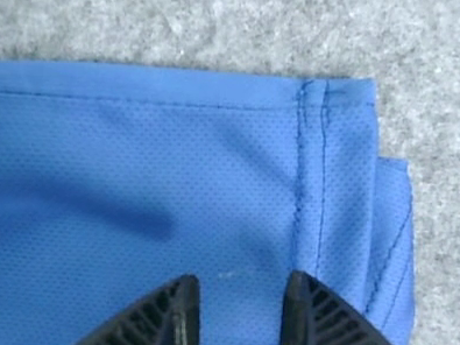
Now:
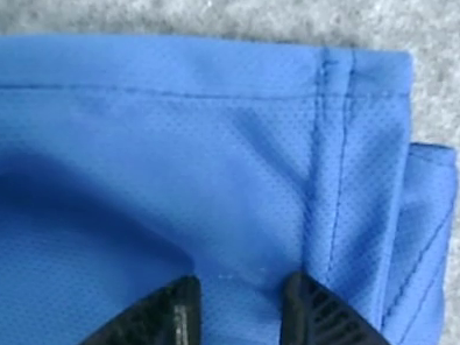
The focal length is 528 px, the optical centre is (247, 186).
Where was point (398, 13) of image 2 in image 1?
[343, 49]
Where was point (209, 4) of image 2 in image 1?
[181, 52]
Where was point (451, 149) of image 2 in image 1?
[402, 159]
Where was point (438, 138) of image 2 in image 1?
[387, 152]
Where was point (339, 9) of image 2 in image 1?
[293, 50]
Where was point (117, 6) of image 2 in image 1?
[104, 59]
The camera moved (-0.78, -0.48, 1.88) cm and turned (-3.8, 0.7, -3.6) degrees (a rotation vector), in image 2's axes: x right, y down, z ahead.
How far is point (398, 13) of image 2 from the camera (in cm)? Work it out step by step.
In image 1: (343, 49)
Lens distortion: small
Corrected for the turn = (343, 49) rotated by (3.8, -0.7, 3.6) degrees = (348, 18)
Shift in x = 348 − 398 = -50 px
Pixels from centre = 348 − 247 = 101 px
Depth = (focal length × move right − pixels from centre × move ahead) / shift = (528 × (-0.78) − 101 × 1.88) / (-50) = (-411.84 − 189.88) / (-50) = -601.72 / (-50) = 12.0 cm
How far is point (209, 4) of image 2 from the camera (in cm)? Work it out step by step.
In image 1: (181, 52)
Lens distortion: small
Corrected for the turn = (181, 52) rotated by (3.8, -0.7, 3.6) degrees = (183, 10)
Shift in x = 183 − 209 = -26 px
Pixels from centre = 183 − 247 = -64 px
Depth = (focal length × move right − pixels from centre × move ahead) / shift = (528 × (-0.78) − (-64) × 1.88) / (-26) = (-411.84 − (-120.32)) / (-26) = -291.52 / (-26) = 11.2 cm
